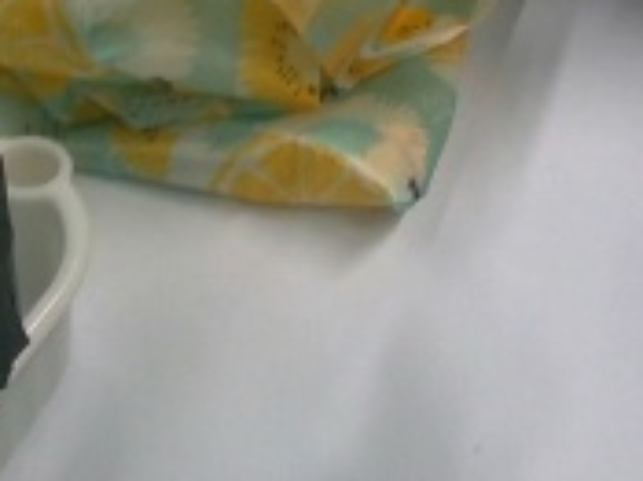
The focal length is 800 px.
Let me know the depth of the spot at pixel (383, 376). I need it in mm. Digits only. 185
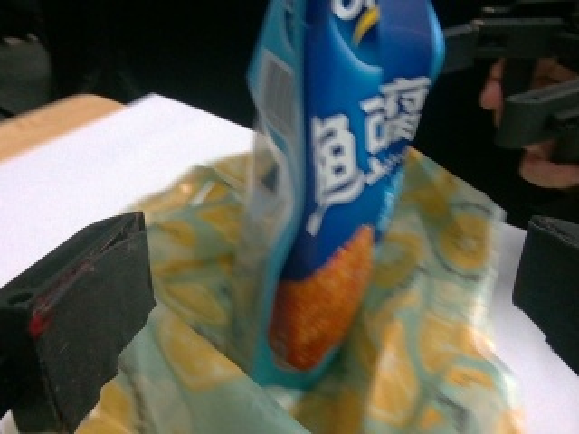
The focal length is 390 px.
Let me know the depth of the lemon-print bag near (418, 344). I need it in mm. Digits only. 191
